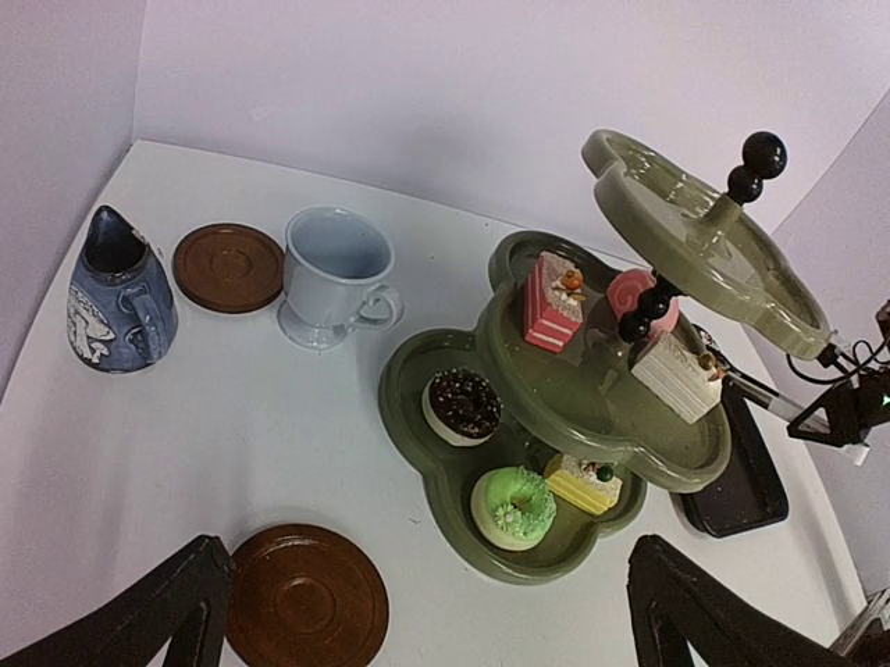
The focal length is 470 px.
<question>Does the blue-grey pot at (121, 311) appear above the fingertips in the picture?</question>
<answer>yes</answer>
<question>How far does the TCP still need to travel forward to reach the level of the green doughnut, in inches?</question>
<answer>7.8</answer>
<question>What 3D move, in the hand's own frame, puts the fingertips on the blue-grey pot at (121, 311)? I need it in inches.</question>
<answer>left by 8.2, then down by 0.8, then forward by 7.4</answer>
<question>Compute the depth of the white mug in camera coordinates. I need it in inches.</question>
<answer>15.4</answer>
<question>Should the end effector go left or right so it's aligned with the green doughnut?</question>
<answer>right</answer>
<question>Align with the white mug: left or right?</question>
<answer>left</answer>
